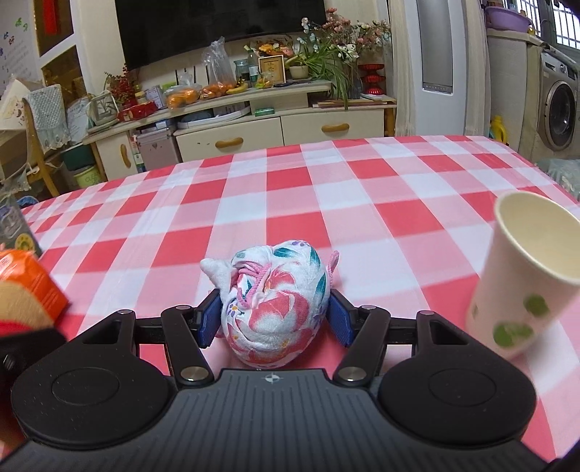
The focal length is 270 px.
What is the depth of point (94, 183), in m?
1.356
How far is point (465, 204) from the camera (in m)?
0.217
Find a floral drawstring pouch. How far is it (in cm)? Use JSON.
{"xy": [275, 309], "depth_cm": 9.8}
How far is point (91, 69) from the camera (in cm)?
112.8
